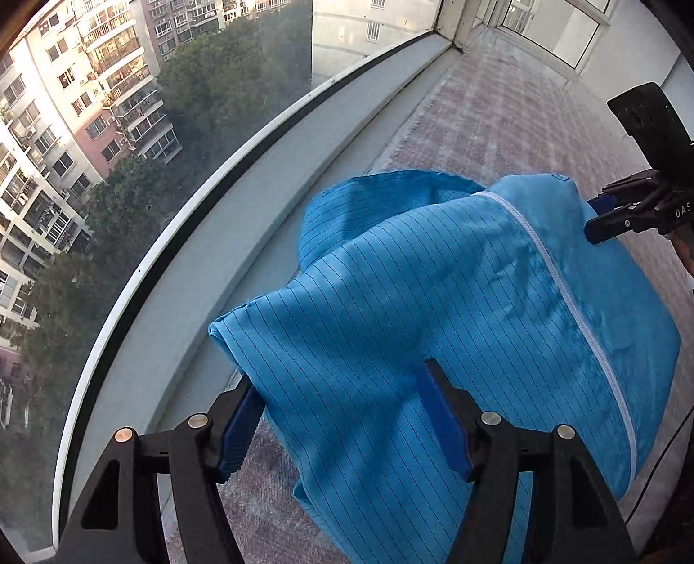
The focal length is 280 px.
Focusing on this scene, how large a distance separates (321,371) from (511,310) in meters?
0.10

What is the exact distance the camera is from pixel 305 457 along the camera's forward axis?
93 millimetres

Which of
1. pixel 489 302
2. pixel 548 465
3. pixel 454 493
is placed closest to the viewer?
pixel 548 465

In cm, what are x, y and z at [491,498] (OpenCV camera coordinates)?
(3.3, 4.8, 4.1)

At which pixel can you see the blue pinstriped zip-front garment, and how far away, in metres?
(438, 301), 0.127 metres

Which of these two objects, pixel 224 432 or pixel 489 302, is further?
pixel 489 302

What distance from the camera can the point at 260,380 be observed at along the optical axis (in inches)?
3.78

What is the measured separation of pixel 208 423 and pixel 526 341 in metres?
0.15

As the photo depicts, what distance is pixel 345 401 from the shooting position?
10.2 centimetres

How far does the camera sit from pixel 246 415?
0.08 meters

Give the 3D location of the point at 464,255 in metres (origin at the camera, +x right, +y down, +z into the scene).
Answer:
(0.061, -0.014, 0.134)

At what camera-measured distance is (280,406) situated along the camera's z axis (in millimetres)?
96

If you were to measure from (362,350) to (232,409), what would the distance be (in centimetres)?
5.8

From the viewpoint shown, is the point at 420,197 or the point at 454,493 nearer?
the point at 454,493

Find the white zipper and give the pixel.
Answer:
[583, 325]

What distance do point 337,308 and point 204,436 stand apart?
0.07 m

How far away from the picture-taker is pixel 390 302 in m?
0.12

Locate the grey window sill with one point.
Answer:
(241, 237)

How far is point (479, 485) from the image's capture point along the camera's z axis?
0.05m

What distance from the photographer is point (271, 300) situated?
0.11m
